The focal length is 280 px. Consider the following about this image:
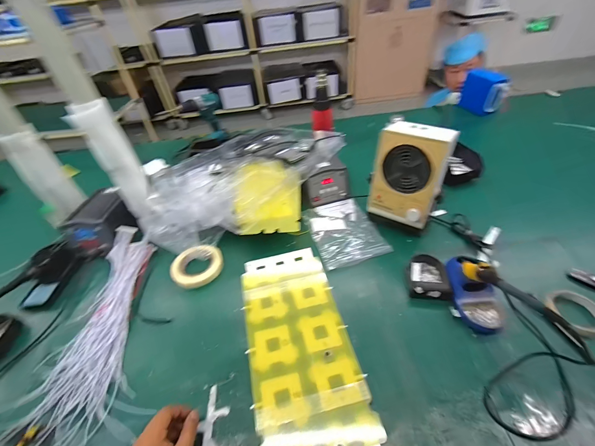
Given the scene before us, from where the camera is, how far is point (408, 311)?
54.4cm

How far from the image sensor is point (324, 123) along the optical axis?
99.5 cm

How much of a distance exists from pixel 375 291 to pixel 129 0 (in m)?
2.76

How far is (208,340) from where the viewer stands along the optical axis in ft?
1.79

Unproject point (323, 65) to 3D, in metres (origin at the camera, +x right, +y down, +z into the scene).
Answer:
(0.241, -1.476, 2.584)

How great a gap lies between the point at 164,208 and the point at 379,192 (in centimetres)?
52.8

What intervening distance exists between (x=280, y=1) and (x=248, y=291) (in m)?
2.56

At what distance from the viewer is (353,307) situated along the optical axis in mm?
574

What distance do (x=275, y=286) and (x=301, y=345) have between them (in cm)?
10.7

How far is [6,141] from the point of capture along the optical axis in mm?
622

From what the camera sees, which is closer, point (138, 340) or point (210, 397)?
point (210, 397)

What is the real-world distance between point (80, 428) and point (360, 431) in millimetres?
450

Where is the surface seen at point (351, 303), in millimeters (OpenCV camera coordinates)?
(113, 169, 580)

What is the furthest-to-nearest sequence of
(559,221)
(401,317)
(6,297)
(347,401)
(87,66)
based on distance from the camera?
1. (87,66)
2. (559,221)
3. (6,297)
4. (401,317)
5. (347,401)

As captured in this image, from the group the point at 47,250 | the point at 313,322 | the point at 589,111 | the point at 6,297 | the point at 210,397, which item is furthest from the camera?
the point at 589,111

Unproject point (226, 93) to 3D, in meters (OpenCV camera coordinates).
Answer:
(-0.677, -1.229, 2.622)

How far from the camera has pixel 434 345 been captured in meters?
0.49

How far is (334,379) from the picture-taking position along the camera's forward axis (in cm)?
34.9

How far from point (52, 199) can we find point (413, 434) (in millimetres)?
949

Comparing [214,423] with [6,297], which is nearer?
[214,423]

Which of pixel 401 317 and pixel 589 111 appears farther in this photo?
pixel 589 111

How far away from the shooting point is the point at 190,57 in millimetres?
2402

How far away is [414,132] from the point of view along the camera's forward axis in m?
0.61
